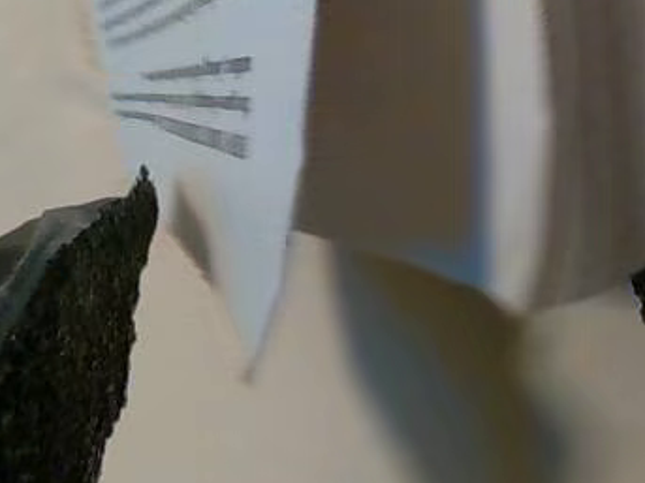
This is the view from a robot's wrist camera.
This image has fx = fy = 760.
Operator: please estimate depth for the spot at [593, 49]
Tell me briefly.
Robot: Along the camera's viewing axis, the spot at [593, 49] is 70 mm out.
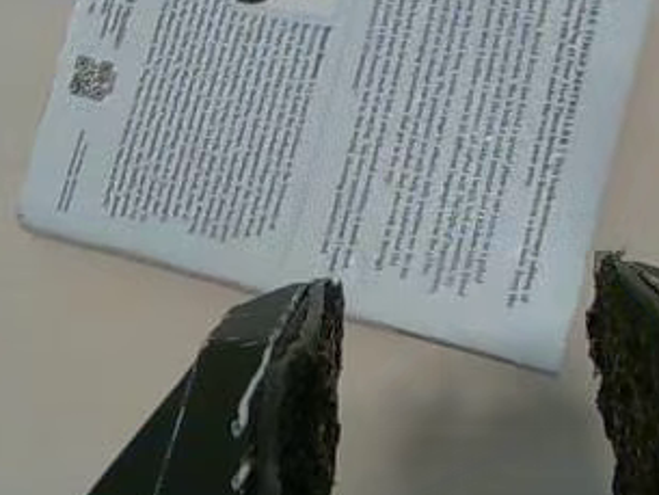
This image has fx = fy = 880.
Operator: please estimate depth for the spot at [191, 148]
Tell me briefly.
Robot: Along the camera's viewing axis, the spot at [191, 148] is 308 mm out.
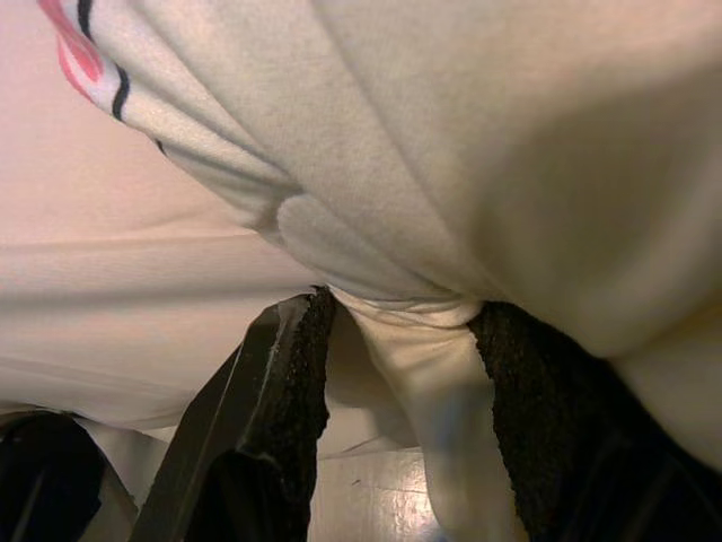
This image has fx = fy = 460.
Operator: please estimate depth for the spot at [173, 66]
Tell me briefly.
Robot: Along the camera's viewing axis, the spot at [173, 66] is 59 mm out.
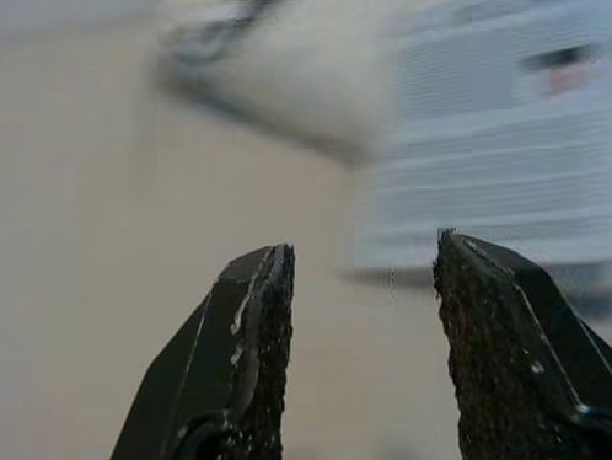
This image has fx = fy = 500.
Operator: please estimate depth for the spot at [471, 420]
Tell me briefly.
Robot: Along the camera's viewing axis, the spot at [471, 420] is 85 mm out.
